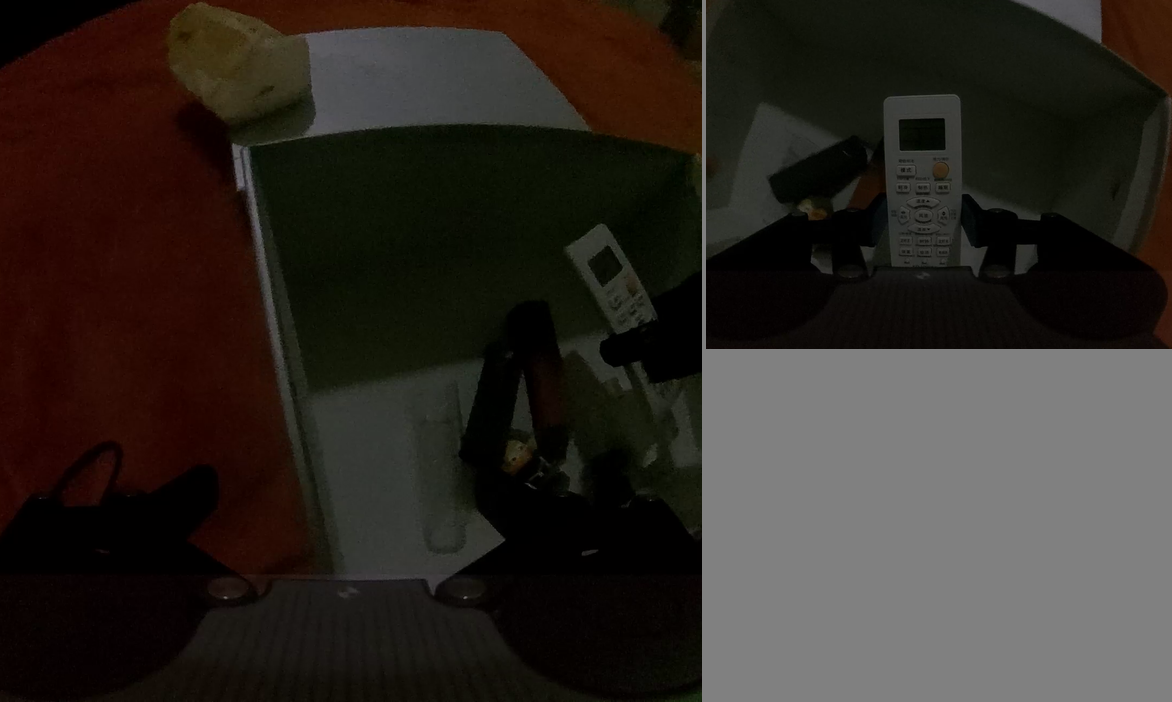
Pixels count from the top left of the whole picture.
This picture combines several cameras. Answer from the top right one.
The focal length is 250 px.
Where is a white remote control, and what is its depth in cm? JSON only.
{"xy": [921, 149], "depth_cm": 12.2}
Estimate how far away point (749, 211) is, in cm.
21.7
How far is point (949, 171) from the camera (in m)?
0.122
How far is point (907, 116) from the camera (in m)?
0.120
